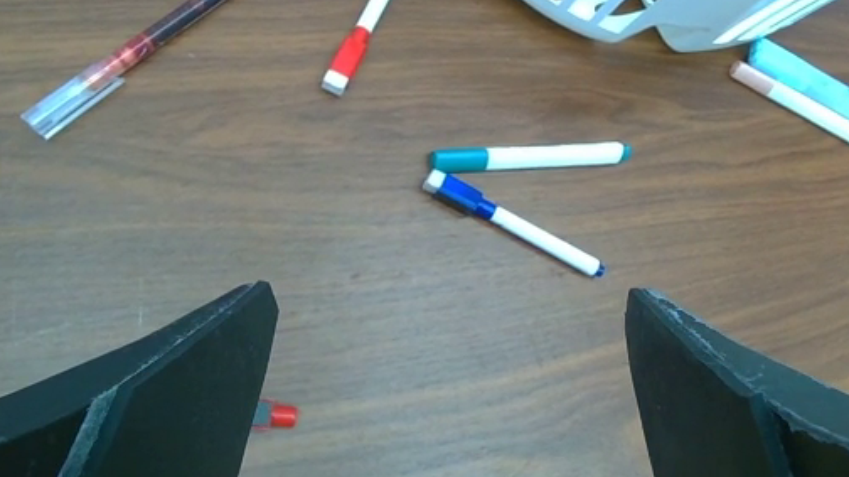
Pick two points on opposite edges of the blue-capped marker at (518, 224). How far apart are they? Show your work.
True size ≈ 11.2 cm
Edges: (426, 177), (604, 269)
Size in pixels = √((604 − 426)² + (269 − 177)²) = 200 px
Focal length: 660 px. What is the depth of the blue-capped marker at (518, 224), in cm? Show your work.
Depth = focal length × true size / size in pixels = 660 × 11.2 / 200 = 37.0 cm
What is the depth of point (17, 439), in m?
0.07
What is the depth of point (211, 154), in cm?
32.1
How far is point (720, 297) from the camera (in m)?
0.40
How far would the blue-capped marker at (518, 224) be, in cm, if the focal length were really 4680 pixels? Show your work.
Depth = focal length × true size / size in pixels = 4680 × 11.2 / 200 = 262.1 cm
